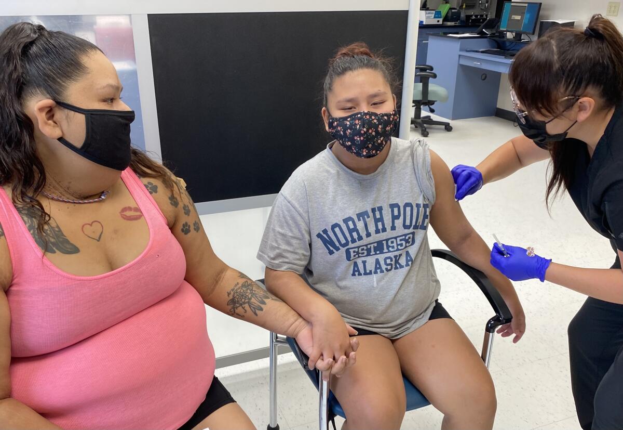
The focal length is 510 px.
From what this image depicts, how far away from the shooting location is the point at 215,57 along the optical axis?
1.64 metres

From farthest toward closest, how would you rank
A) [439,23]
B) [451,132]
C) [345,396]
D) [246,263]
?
[439,23], [451,132], [246,263], [345,396]

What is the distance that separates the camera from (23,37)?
3.18 feet

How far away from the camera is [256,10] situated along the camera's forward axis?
64.1 inches

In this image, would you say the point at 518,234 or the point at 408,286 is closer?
the point at 408,286

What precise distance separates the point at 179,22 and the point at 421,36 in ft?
17.8

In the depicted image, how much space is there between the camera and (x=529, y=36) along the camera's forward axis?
5.47m

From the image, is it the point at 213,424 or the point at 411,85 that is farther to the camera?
the point at 411,85

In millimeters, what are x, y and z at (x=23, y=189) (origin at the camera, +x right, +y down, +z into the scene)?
(-547, -48, 960)

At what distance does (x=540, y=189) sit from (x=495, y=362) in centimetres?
223

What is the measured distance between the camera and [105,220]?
1.05 meters

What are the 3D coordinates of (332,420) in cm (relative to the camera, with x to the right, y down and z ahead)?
(6, 57, 140)

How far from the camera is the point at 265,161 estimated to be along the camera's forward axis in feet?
5.98

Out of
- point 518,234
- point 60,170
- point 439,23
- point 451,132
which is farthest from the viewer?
point 439,23

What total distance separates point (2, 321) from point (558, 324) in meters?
2.29

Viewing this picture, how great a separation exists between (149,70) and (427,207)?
95 cm

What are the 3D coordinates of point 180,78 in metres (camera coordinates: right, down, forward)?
(-0.42, -0.44, 1.63)

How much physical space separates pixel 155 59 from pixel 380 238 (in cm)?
89

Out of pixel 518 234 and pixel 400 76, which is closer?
pixel 400 76

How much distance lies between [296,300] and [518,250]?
0.65 metres

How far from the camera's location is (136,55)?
155 centimetres

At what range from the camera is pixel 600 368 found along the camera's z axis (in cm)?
152

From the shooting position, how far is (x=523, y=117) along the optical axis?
51.7 inches
